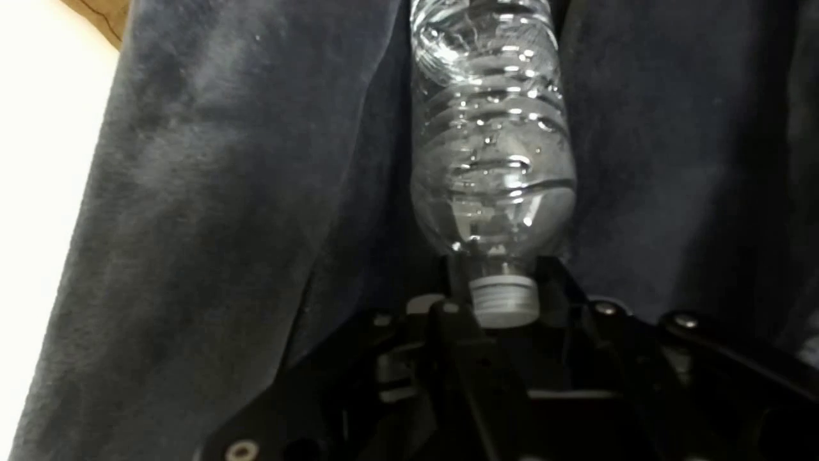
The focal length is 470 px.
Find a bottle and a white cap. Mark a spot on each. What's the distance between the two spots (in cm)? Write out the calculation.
Bottle: pixel (493, 162), depth ≈ 15.8 cm
White cap: pixel (504, 293), depth ≈ 15.3 cm
Gap in the image plane ≈ 4.4 cm
Depth gap = 15.8 − 15.3 = 0.5 cm
Total distance = √(gap in the image plane² + depth gap²) = √(4.4² + 0.5²) = 4.4 cm
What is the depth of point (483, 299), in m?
0.154
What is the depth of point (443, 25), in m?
0.180
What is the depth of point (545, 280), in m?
0.154
